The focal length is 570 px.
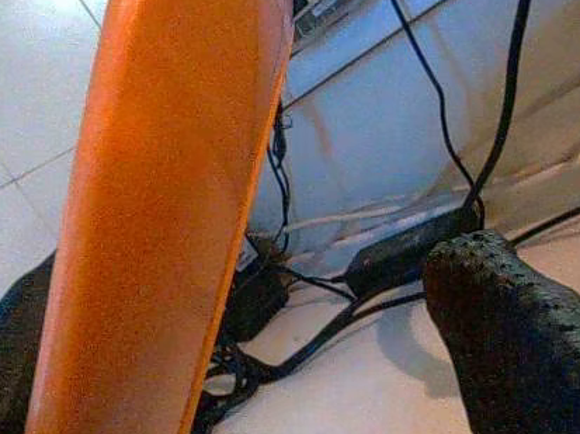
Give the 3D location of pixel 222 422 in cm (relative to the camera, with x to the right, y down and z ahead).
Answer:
(-6.4, 19.3, 52.6)

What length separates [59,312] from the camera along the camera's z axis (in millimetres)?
54

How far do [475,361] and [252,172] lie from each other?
4.7cm

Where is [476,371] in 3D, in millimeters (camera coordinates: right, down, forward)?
(29, 24, 90)

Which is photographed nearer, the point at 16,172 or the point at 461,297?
the point at 461,297

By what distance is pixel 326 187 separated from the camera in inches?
24.71

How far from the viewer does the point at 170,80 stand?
0.062 metres

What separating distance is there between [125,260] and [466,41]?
450 millimetres

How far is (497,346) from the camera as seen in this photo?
8.4 centimetres

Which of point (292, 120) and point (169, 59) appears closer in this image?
point (169, 59)

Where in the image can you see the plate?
(163, 202)

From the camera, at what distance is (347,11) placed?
480 millimetres

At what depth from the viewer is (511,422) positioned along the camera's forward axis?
79 millimetres

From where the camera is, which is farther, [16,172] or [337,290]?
[16,172]

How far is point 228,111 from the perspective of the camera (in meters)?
0.077

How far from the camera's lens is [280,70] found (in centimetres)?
10.6

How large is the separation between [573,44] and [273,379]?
0.375 meters

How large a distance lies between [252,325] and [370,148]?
248mm
